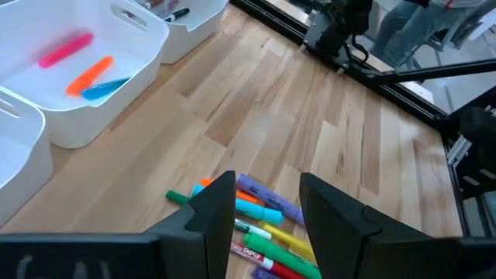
Prompt: In a mirrored copy of this image, which would be further left, the pink marker located at (x=81, y=41) or the purple marker located at (x=252, y=187)?
A: the purple marker
B: the pink marker
Response: A: the purple marker

Prompt: If you listed the objects in the order a Hebrew reader scans a line, which comes first, the green marker located at (x=259, y=244) or the pink marker located at (x=81, y=41)?
A: the green marker
B: the pink marker
Response: A: the green marker

Prompt: Viewed upside down, would the teal marker located at (x=250, y=209) look lower in the photo than the pink marker located at (x=81, y=41)?
A: yes
B: no
Response: B: no

